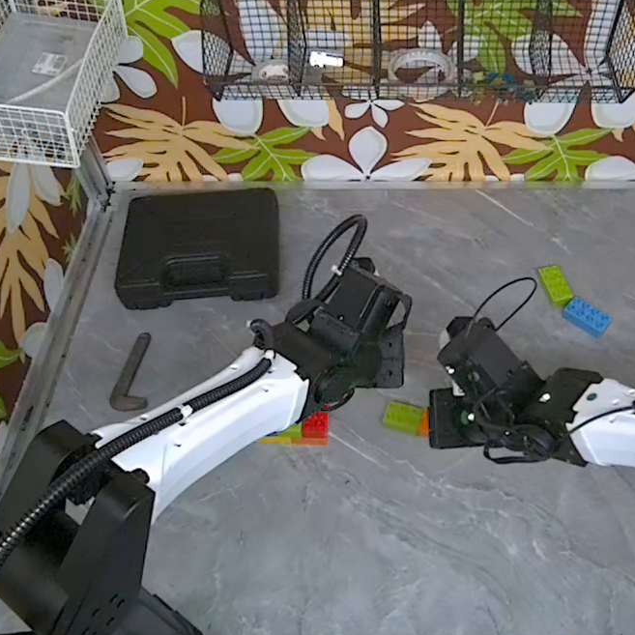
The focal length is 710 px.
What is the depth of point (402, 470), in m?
0.915
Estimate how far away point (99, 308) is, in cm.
108.0
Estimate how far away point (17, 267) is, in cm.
102.2
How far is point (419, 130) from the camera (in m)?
1.180
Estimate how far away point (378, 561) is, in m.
0.848
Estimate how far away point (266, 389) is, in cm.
57.2
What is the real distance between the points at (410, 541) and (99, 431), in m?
0.488
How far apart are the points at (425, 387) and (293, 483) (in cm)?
22.0
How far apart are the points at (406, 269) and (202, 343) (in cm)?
32.9
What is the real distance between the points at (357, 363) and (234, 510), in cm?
31.8
